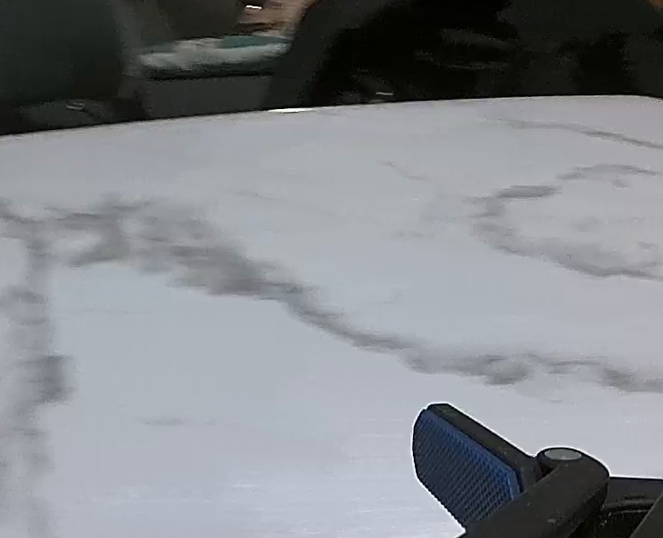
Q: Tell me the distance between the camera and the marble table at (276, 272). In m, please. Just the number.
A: 0.339
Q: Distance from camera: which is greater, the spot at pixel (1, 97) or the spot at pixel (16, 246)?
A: spot at pixel (1, 97)
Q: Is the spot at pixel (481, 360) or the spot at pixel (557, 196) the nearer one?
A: spot at pixel (481, 360)
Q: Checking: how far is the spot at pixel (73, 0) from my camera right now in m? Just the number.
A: 1.050
